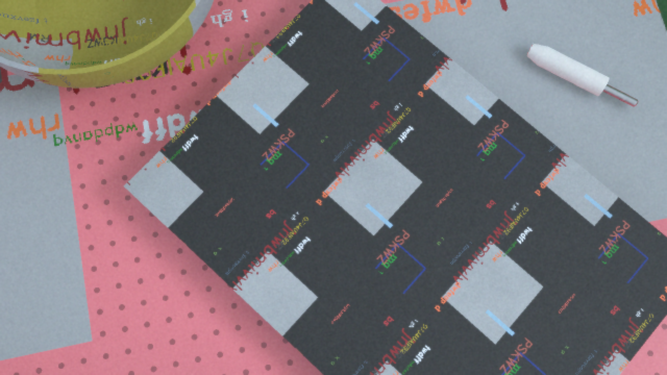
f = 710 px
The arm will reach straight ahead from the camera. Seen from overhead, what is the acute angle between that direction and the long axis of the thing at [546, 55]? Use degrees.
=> 63 deg.
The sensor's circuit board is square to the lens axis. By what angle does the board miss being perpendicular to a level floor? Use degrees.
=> 77 deg.
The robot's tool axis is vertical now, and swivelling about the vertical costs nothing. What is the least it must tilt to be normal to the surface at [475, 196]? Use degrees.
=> 0 deg.
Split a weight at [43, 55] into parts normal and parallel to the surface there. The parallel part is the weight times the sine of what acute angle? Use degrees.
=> 41 deg.
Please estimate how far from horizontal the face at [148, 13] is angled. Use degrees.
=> 0 deg.
